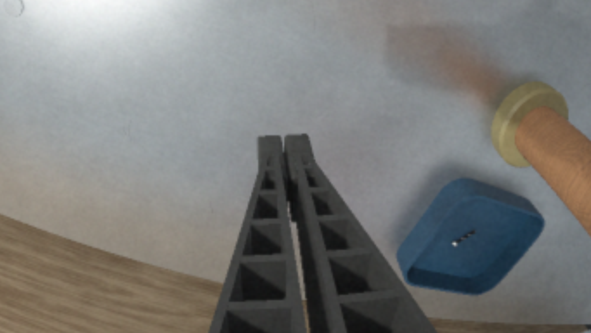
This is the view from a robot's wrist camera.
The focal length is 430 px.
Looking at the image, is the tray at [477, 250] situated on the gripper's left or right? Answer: right
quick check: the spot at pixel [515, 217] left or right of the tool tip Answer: right
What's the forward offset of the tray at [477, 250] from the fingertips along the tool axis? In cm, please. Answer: roughly 19.9cm
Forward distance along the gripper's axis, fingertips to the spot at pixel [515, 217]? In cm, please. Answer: roughly 19.9cm
